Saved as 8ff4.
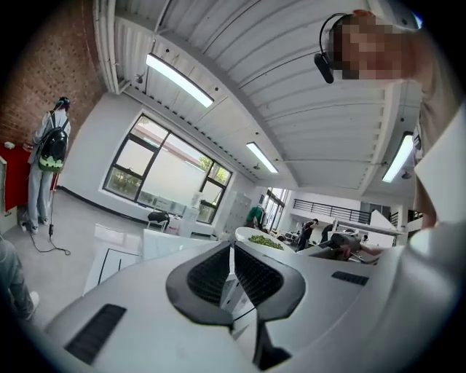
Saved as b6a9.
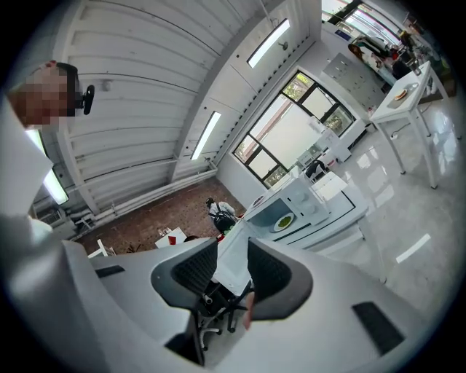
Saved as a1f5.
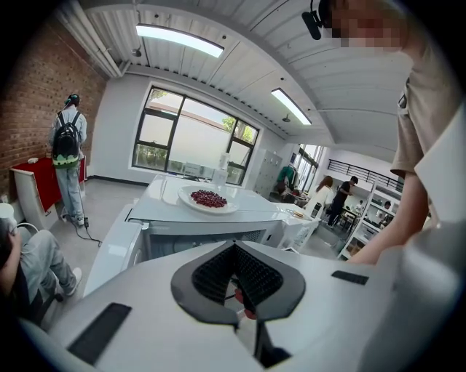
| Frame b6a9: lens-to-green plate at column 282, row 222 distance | 2.2 ft |
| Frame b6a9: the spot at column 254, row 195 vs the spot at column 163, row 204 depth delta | 4.2 ft |
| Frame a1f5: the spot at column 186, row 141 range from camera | 9.4 ft |
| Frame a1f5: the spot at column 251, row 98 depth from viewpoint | 7.8 ft |
